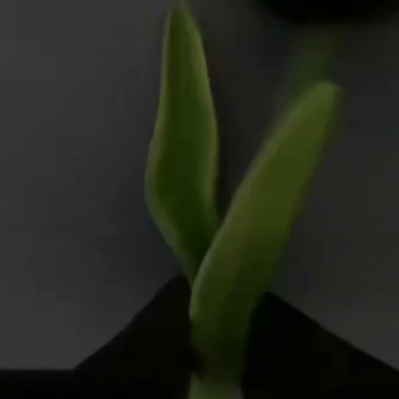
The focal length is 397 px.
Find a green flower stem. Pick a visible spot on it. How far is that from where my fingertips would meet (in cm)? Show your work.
Where the fingertips would meet: pixel (214, 287), depth ≈ 10.9 cm
Green flower stem: pixel (202, 243), depth ≈ 9.9 cm
Forward = object depth - fingertip depth = 9.9 - 10.9 = -1.0 cm
Right of the fingertips ≈ -0.4 cm
Down from the fingertips ≈ -1.3 cm
Distance = √(forward² + right² + down²) = √((-1.0)² + (-0.4)² + (-1.3)²) = 1.7 cm
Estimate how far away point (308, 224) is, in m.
0.108
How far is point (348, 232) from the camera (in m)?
0.108
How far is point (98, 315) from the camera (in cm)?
11.8
